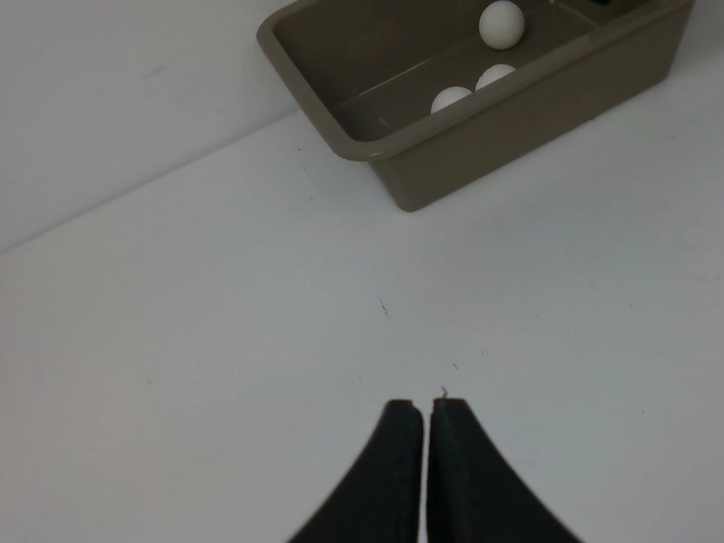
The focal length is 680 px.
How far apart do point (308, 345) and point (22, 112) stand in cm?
29.7

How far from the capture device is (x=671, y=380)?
1.204 ft

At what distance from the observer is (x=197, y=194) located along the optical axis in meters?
0.59

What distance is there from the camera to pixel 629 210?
45.2 cm

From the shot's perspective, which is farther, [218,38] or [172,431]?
[218,38]

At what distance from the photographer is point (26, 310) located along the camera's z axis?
55.7 cm

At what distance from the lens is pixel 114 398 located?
1.551 feet

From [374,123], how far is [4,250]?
339mm

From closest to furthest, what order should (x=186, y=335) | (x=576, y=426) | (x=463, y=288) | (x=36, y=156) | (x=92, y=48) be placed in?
(x=576, y=426) → (x=463, y=288) → (x=186, y=335) → (x=92, y=48) → (x=36, y=156)

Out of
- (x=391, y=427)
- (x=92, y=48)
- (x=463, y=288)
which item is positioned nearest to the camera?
(x=391, y=427)

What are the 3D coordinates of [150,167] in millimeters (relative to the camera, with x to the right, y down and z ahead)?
(-186, -92, 620)

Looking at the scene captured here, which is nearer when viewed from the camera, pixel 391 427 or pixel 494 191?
pixel 391 427

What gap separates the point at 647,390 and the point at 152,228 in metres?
0.41

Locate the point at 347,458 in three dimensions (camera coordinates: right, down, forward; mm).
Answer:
(-8, 108, 393)

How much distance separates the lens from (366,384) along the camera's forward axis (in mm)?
422

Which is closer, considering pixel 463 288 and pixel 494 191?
pixel 463 288

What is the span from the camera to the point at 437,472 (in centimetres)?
9.8

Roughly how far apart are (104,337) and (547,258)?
32.2 centimetres

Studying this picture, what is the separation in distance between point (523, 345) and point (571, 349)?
0.094 ft

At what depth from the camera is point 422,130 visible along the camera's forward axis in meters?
0.43

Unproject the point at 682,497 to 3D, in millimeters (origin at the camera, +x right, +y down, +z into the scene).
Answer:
(158, 112, 327)

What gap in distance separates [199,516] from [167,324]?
15.5cm

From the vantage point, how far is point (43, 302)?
557 mm
